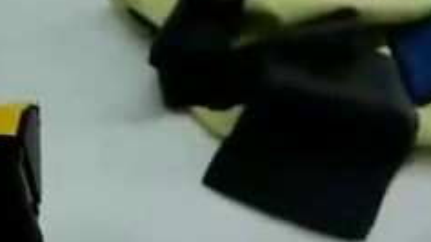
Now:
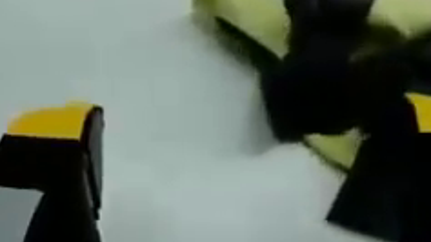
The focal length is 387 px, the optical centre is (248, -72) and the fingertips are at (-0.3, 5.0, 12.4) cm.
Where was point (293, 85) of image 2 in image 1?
[177, 60]
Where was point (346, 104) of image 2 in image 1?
[226, 83]
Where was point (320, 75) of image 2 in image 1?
[201, 56]
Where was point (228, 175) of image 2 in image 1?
[121, 141]
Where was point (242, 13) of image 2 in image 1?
[147, 3]
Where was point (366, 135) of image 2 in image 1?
[248, 112]
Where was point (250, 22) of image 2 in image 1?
[153, 12]
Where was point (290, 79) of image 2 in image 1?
[169, 56]
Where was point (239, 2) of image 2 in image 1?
out of view
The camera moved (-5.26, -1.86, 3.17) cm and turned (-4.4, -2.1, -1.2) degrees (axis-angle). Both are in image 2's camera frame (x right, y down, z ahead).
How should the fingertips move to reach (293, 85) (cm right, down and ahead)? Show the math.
Same point in image 1: (177, 60)
Lens distortion: too large to triangulate
Depth ≈ 16.8 cm
Right of the camera ≈ 2.1 cm
Down from the camera ≈ 7.3 cm
From the fingertips = (right, down, depth) - fingertips = (2.1, 7.3, 16.8) - (-0.3, 5.0, 12.4) = (2.4, 2.3, 4.4) cm
Would closing now pinch that exact spot? no
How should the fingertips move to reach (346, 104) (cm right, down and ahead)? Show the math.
Same point in image 1: (226, 83)
Lens distortion: too large to triangulate
Depth ≈ 17.4 cm
Right of the camera ≈ 4.9 cm
Down from the camera ≈ 8.8 cm
From the fingertips = (right, down, depth) - fingertips = (4.9, 8.8, 17.4) - (-0.3, 5.0, 12.4) = (5.2, 3.8, 5.0) cm
Would closing now pinch that exact spot? no
